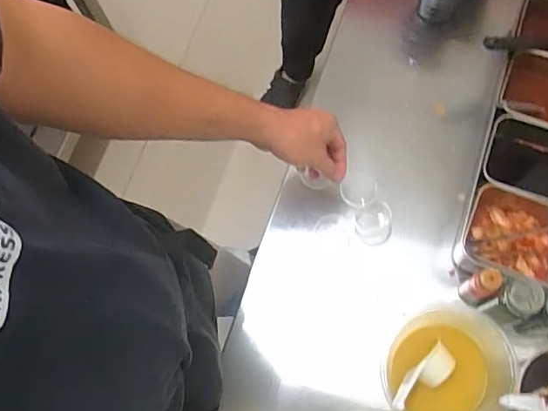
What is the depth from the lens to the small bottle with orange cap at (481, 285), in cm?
60.8
